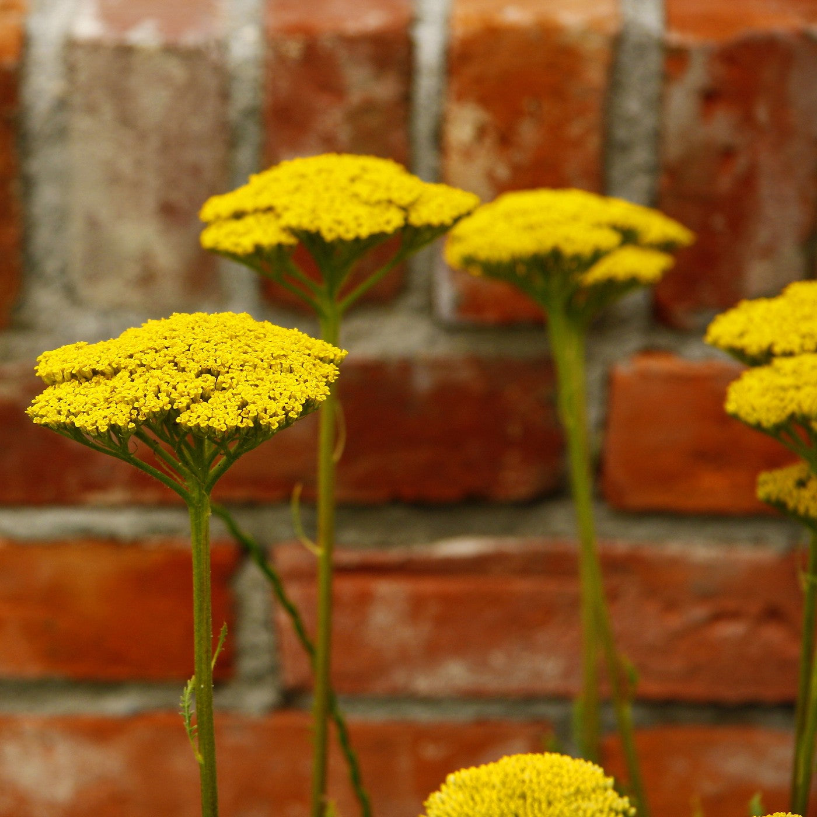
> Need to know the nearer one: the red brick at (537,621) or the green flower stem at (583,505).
The nearer one is the green flower stem.
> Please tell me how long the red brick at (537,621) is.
It's 205 mm long.
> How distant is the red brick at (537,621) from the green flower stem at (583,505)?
Best guess: 101 mm.
